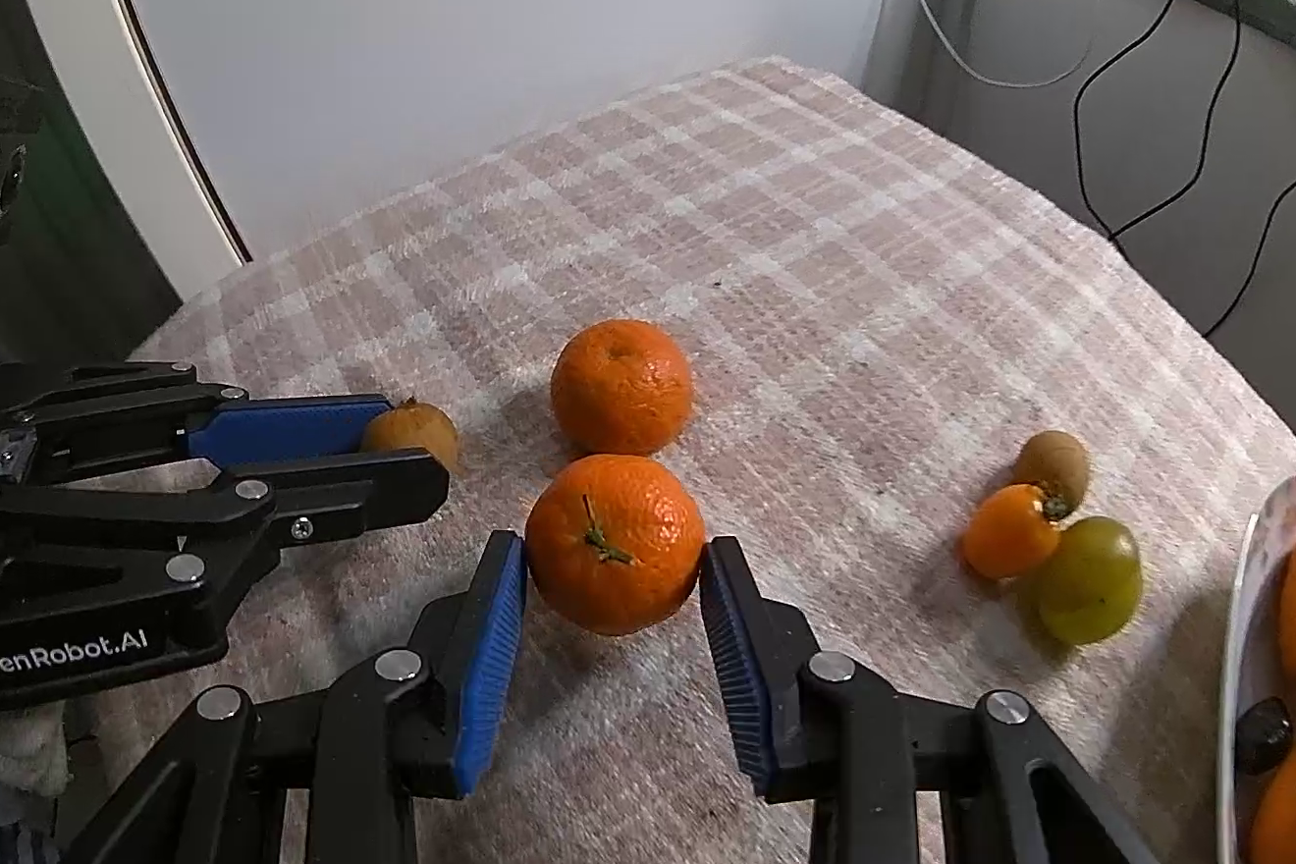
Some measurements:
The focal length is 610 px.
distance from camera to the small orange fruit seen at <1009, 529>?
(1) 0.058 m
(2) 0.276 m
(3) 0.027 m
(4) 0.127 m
4
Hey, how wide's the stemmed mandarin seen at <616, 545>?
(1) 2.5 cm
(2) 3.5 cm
2
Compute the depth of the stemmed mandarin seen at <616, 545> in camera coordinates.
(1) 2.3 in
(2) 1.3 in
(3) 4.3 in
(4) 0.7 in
3
